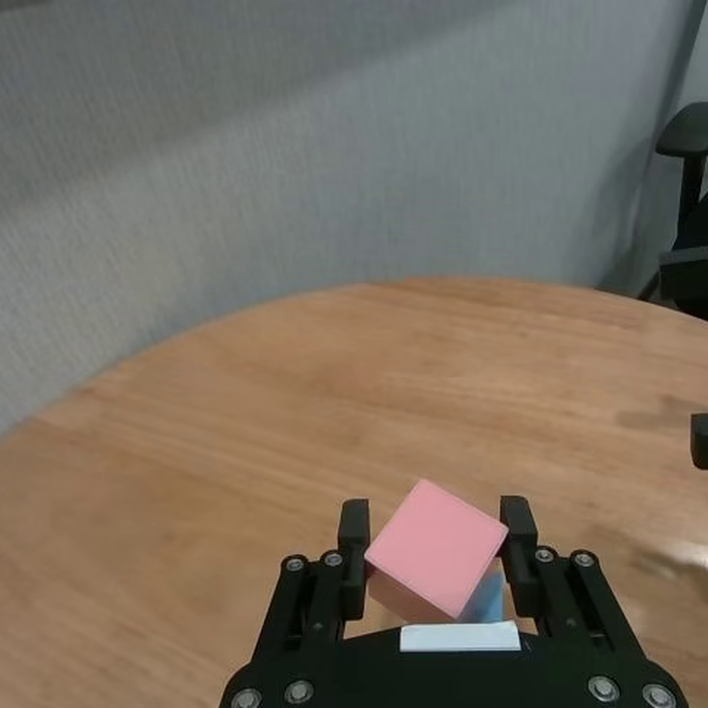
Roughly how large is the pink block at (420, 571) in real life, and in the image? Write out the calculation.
True size ~ 3.6 cm
Edge pixels: (395, 612), (463, 501)
Size in the image = sqrt((463 - 395)**2 + (612 - 501)**2) = 130 px
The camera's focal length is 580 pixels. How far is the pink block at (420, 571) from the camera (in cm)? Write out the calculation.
Distance = focal length * true size / size in the image = 580 * 3.6 / 130 = 16.1 cm
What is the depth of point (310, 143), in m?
0.477
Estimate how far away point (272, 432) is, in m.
0.340
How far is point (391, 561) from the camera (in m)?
0.149
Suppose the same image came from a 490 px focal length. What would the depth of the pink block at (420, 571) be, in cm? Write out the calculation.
Distance = focal length * true size / size in the image = 490 * 3.6 / 130 = 13.6 cm
